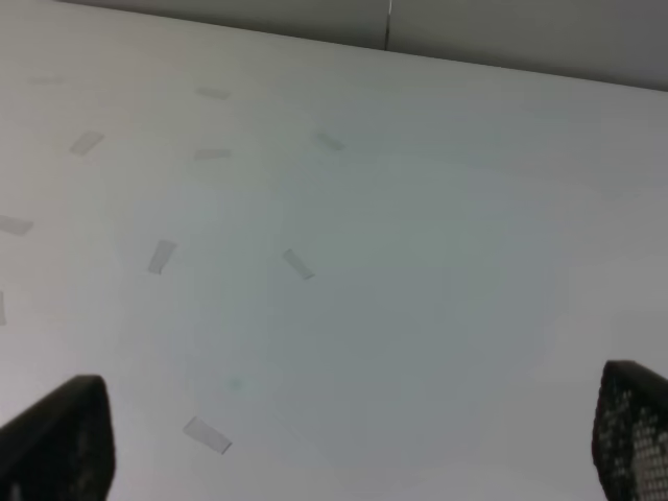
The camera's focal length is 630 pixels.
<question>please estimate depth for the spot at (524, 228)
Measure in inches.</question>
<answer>20.0 inches</answer>
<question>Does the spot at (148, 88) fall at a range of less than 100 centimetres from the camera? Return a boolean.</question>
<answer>True</answer>
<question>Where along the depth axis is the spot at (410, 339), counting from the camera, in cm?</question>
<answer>43.4 centimetres</answer>
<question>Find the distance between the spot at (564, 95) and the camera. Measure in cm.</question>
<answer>63.2 centimetres</answer>
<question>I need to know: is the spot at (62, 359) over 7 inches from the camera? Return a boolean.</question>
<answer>True</answer>
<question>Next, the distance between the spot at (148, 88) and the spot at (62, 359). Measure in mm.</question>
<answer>306 millimetres</answer>
